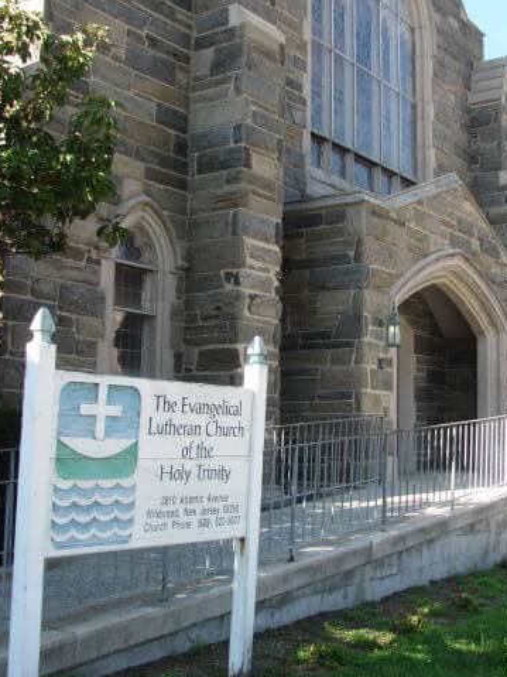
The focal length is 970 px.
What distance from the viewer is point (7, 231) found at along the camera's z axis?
7.58 metres

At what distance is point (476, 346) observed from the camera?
57.8 feet

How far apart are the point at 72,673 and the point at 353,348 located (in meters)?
7.48

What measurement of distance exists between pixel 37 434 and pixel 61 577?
106 inches

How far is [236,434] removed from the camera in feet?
19.5

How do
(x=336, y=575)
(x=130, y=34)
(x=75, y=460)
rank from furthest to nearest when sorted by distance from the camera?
(x=130, y=34), (x=336, y=575), (x=75, y=460)

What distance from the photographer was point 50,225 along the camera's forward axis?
9744 mm

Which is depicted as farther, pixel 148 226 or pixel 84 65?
pixel 148 226

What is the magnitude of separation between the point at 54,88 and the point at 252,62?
4.32 metres

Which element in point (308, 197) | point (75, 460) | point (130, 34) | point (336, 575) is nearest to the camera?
point (75, 460)

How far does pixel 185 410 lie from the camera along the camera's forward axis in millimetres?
5570

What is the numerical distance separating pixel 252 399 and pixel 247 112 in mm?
6370

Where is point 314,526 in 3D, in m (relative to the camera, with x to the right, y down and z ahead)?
(0.53, 1.64, 8.58)

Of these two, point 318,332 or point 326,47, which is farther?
point 326,47

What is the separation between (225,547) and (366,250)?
5.84 m

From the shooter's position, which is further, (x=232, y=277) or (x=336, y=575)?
(x=232, y=277)

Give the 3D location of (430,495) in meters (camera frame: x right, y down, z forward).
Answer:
(1.94, 1.72, 10.69)

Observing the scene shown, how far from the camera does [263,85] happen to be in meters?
11.9

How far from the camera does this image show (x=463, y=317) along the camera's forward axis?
1708 centimetres

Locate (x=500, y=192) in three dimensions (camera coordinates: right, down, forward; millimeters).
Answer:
(4923, -2896, 19174)

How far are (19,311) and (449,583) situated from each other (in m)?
5.02

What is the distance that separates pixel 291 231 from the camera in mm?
13360

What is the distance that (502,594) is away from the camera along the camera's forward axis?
9353 mm
